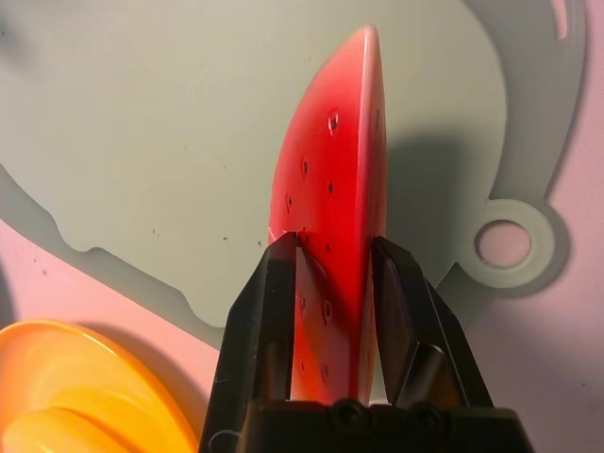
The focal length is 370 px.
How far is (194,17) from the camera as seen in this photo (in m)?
0.180

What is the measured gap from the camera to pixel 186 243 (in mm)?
209

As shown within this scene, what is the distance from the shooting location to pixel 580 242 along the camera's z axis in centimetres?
14.3

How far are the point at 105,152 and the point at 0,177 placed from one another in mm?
106

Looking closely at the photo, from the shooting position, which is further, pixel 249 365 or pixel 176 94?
pixel 176 94

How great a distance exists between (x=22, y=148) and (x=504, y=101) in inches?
11.23

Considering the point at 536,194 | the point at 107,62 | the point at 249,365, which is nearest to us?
the point at 249,365

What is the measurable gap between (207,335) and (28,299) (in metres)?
0.159

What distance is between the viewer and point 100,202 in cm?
22.8

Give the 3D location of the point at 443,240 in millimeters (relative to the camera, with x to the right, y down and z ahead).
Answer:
(60, 5, 159)

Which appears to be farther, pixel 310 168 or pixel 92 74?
pixel 92 74

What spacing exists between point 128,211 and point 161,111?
0.209 feet

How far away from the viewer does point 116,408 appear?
0.810 ft

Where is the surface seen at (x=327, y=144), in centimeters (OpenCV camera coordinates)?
(0.8, -2.5, 11.3)

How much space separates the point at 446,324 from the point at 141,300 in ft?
0.656

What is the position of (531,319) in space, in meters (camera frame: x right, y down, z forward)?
(0.096, 0.038, 0.154)

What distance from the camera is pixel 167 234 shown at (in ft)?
0.698

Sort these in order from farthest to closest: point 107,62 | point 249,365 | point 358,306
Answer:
point 107,62 > point 358,306 > point 249,365

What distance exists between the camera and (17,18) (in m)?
0.227

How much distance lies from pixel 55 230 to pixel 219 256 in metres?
0.132

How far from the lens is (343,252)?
0.108m

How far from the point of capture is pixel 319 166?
4.62 inches

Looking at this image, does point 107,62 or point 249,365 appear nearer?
point 249,365
